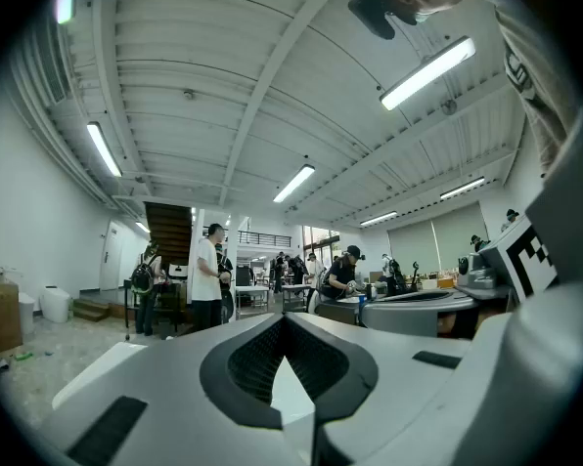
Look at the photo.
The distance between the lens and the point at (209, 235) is 172 centimetres.
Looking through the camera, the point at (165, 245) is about 368 centimetres away.
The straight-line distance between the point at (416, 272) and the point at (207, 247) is 455 centimetres.
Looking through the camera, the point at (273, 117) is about 153 centimetres away.
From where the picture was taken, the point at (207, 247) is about 153 centimetres away.
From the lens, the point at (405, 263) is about 460 centimetres away.
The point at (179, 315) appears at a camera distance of 229 centimetres.
